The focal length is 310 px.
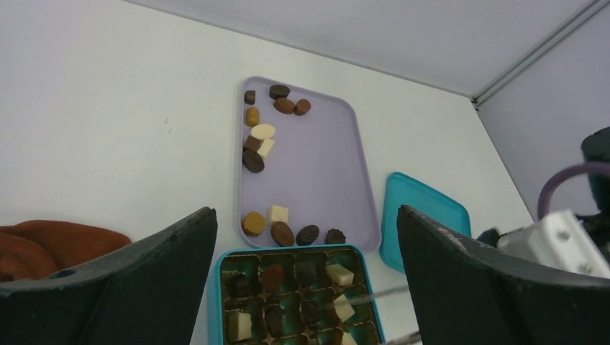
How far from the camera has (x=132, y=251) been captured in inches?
3.56

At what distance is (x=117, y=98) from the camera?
1.369 feet

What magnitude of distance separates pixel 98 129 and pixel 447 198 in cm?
58.0

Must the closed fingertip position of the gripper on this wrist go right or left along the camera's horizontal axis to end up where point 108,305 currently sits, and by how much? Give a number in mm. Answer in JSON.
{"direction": "left", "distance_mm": 42}

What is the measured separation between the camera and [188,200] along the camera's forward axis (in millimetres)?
388

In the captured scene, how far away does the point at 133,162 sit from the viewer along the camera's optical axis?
383 mm

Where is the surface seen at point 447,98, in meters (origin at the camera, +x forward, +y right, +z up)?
(0.817, 0.363, 0.198)

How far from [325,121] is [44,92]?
15.84 inches

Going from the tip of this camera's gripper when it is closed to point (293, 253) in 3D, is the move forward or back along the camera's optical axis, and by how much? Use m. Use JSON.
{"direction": "forward", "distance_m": 0.209}

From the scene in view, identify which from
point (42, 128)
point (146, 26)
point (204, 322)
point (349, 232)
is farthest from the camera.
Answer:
point (146, 26)

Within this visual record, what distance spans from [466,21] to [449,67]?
0.133 m

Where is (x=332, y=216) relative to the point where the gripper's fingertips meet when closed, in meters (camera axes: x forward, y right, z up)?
(0.318, 0.036, -0.046)

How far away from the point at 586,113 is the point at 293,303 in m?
0.784

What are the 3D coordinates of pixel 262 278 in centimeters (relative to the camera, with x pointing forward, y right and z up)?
(35.0, -5.3, -11.8)

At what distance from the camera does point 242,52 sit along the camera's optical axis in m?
0.570

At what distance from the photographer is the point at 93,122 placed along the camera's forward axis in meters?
0.387

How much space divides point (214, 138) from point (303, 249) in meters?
0.211

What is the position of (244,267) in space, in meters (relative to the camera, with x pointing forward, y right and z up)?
(0.346, -0.073, -0.104)

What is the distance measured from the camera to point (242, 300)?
0.331 meters

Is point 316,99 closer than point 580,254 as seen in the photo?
No

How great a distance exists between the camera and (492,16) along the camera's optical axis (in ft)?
2.272

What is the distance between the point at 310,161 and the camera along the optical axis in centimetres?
50.2

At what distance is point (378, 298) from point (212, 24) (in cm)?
56.1

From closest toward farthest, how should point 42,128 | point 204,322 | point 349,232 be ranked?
1. point 204,322
2. point 42,128
3. point 349,232

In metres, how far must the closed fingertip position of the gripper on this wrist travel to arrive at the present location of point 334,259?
0.259

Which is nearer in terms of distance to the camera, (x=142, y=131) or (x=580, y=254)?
(x=580, y=254)

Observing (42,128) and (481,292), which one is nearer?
(481,292)
